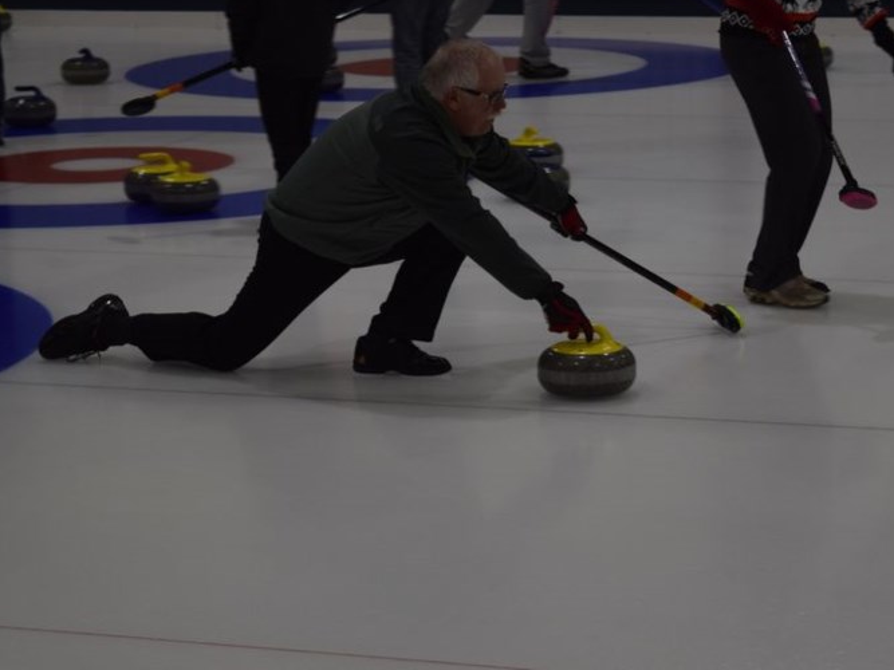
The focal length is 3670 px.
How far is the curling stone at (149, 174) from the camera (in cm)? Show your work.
Endpoints: (167, 153), (129, 200)
Actual size ≈ 22.3 cm
Size in pixels = √((167 − 129)² + (200 − 153)²) = 60 px
Depth = focal length × actual size / size in pixels = 3670 × 22.3 / 60 = 1364.0 cm
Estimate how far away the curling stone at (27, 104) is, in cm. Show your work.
Endpoints: (4, 108), (57, 108)
Actual size ≈ 25.5 cm
Size in pixels = 57 − 4 = 53 px
Depth = focal length × actual size / size in pixels = 3670 × 25.5 / 53 = 1765.8 cm
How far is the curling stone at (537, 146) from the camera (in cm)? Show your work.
Endpoints: (518, 135), (564, 163)
Actual size ≈ 20.0 cm
Size in pixels = √((564 − 518)² + (163 − 135)²) = 54 px
Depth = focal length × actual size / size in pixels = 3670 × 20.0 / 54 = 1359.3 cm
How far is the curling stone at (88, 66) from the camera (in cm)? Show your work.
Endpoints: (60, 67), (110, 67)
Actual size ≈ 28.1 cm
Size in pixels = 110 − 60 = 50 px
Depth = focal length × actual size / size in pixels = 3670 × 28.1 / 50 = 2062.5 cm
